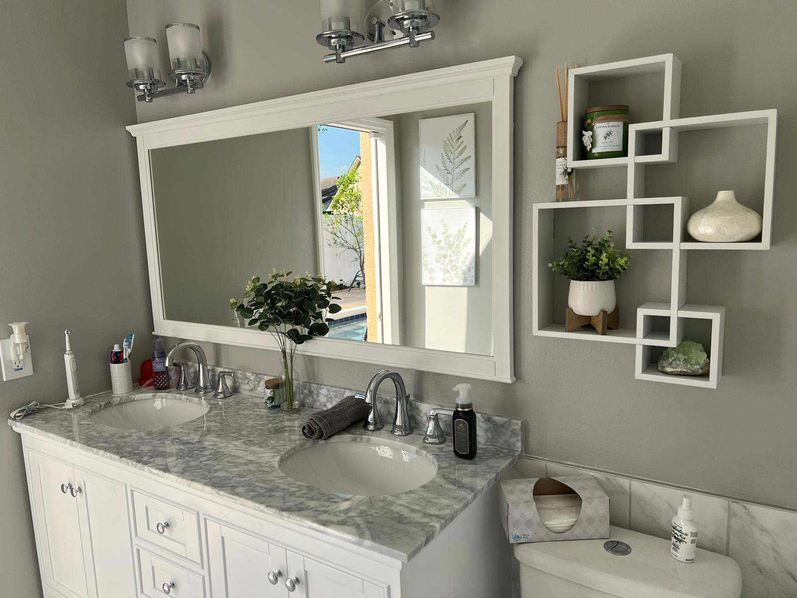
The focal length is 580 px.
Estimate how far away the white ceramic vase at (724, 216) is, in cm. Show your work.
Edge pixels: (687, 222), (762, 222)
Actual size across the view ~ 15.1 cm
Size in the image = 762 - 687 = 75 px
Depth = focal length * actual size / size in the image = 580 * 15.1 / 75 = 116.8 cm
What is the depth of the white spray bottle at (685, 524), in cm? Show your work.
Edge pixels: (685, 495), (683, 562)
Actual size across the view ~ 14.7 cm
Size in the image = sqrt((685 - 683)**2 + (562 - 495)**2) = 67 px
Depth = focal length * actual size / size in the image = 580 * 14.7 / 67 = 127.3 cm
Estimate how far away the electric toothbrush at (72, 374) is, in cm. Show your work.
Edge pixels: (69, 330), (71, 408)
Actual size across the view ~ 28.3 cm
Size in the image = sqrt((71 - 69)**2 + (408 - 330)**2) = 78 px
Depth = focal length * actual size / size in the image = 580 * 28.3 / 78 = 210.4 cm
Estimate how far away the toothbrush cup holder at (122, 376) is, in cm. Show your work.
Edge pixels: (119, 363), (123, 395)
Actual size across the view ~ 12.3 cm
Size in the image = sqrt((123 - 119)**2 + (395 - 363)**2) = 32 px
Depth = focal length * actual size / size in the image = 580 * 12.3 / 32 = 222.9 cm
